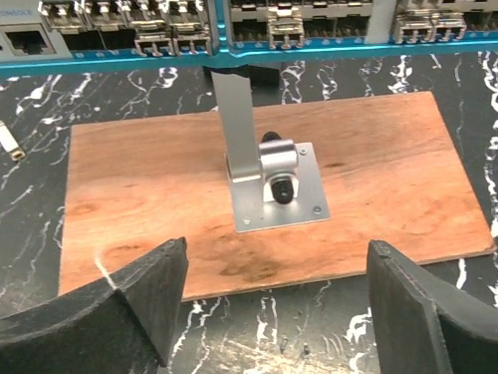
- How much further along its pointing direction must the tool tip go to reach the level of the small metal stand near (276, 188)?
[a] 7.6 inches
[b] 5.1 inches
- [a]
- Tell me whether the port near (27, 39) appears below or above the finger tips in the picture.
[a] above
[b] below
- [a]
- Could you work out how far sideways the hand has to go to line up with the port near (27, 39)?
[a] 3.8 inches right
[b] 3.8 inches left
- [b]
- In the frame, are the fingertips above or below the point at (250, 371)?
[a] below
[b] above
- [b]
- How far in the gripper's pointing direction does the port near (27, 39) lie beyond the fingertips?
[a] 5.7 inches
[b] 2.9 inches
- [b]
